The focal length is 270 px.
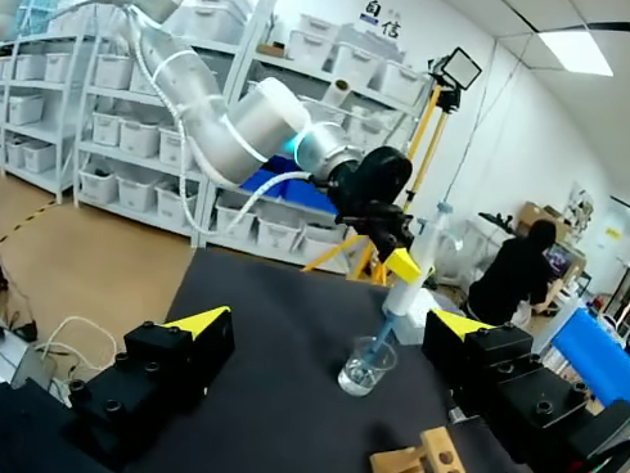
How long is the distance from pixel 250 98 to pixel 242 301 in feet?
1.16

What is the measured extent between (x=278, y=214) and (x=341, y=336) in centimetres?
163.2

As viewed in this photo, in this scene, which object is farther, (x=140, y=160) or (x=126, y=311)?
(x=140, y=160)

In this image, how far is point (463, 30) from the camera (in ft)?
5.49

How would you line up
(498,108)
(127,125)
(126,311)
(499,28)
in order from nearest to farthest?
(126,311), (127,125), (499,28), (498,108)

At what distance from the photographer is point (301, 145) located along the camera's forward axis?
407mm

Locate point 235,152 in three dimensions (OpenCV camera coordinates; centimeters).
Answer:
(-11.0, -11.4, 34.9)

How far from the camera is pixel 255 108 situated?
327 mm

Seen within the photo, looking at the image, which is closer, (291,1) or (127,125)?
(127,125)

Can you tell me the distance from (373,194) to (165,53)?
1.340 ft

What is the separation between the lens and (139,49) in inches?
12.47

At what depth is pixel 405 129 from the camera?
191.2cm

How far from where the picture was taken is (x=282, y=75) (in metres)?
1.74

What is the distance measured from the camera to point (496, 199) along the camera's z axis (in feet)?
8.24

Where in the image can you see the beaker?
[367,366]

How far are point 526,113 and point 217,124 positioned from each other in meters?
3.23

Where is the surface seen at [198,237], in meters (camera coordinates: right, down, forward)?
(-0.821, 0.014, 1.794)

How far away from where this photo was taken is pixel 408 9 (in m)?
1.60
